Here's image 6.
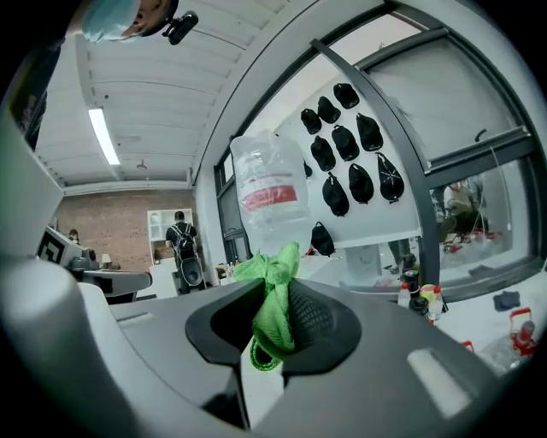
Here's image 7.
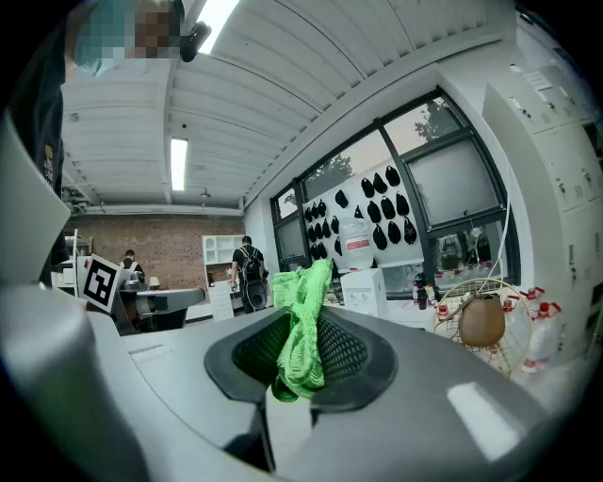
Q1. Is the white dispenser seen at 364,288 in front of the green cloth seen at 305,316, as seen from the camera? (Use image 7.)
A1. no

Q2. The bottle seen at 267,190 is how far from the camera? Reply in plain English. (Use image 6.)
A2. It's about 40.0 centimeters away.

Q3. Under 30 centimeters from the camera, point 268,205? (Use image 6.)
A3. no

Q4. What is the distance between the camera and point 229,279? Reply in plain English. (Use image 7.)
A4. 320.2 centimeters or so.

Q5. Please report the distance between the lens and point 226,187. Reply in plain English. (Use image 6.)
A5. It's about 209.5 centimeters away.

